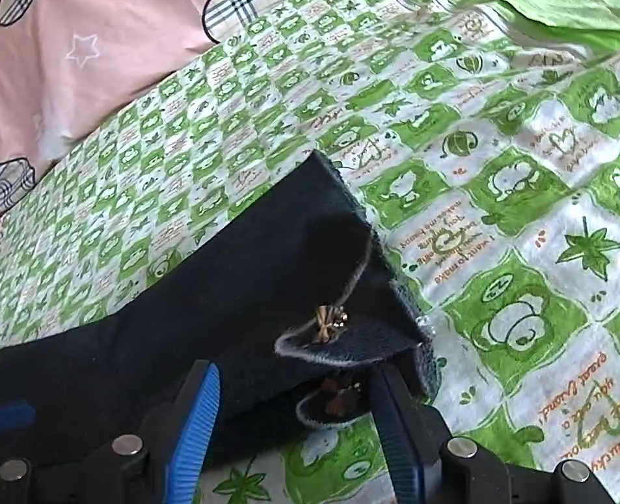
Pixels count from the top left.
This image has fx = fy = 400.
Query: Looking at this photo, what's the depth of the small gold ornament near (330, 323)?
(a) 137 mm
(b) 275 mm
(c) 68 mm
(d) 34 mm
Result: a
Query: Depth reading at point (501, 90)?
(a) 398 mm
(b) 63 mm
(c) 117 mm
(d) 216 mm
Result: d
Query: Find which of point (284, 474) and point (478, 47) lies farther from the camera.
(a) point (478, 47)
(b) point (284, 474)
Result: a
Query: Depth-wise, which is further back, point (31, 124) or point (565, 173)?
(a) point (31, 124)
(b) point (565, 173)
Result: a
Query: Tell me the distance between the camera and point (41, 264).
(a) 965 mm
(b) 440 mm
(c) 200 mm
(d) 2119 mm
Result: b
